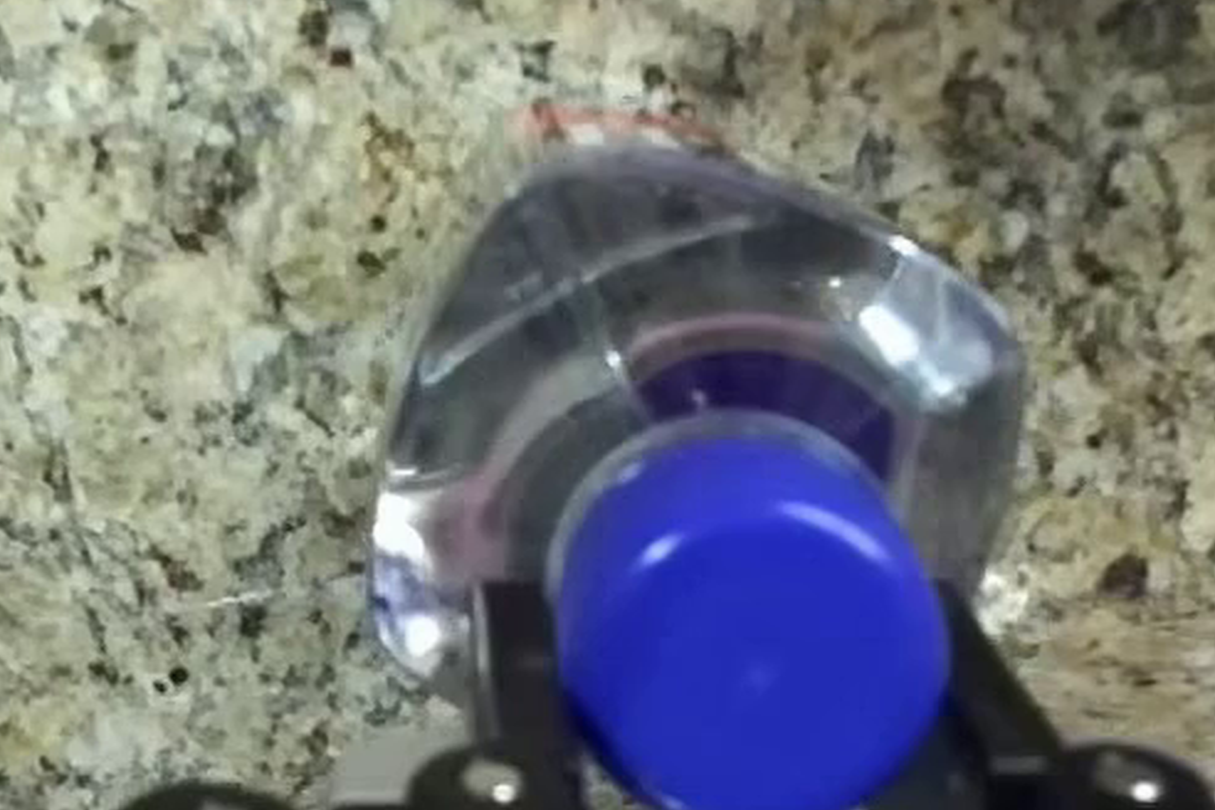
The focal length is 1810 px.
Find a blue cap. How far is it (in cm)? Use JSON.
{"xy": [751, 621], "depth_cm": 13.8}
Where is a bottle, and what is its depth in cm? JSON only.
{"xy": [709, 393], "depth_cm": 16.5}
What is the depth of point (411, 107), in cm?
30.9
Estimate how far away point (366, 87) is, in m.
0.309
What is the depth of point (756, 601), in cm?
13.8
